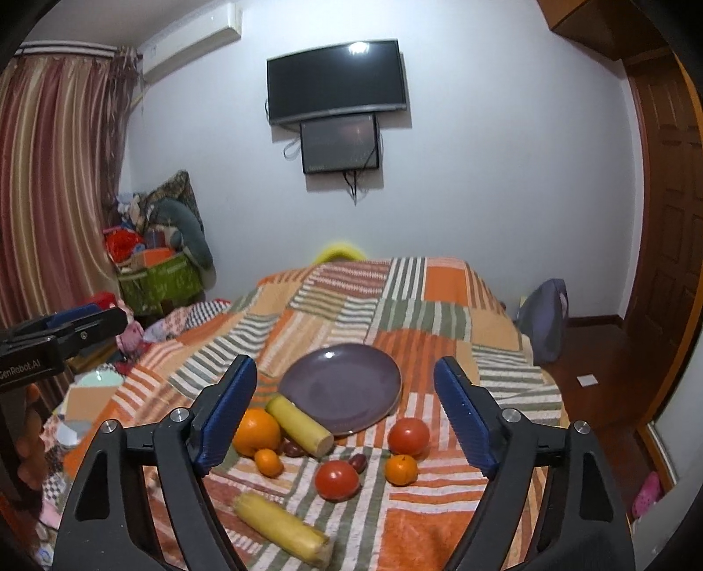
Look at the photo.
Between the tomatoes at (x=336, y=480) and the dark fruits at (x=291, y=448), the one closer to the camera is the tomatoes.
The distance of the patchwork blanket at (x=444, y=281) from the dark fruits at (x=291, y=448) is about 570 mm.
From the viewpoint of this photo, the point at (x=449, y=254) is 1398 mm away.
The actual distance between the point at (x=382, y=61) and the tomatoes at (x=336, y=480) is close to 1573 mm.
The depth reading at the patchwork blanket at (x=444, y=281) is 696 mm.
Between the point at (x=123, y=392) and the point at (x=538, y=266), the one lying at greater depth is the point at (x=538, y=266).
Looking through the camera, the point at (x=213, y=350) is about 506 mm away.
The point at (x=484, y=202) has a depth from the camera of 1253 mm.
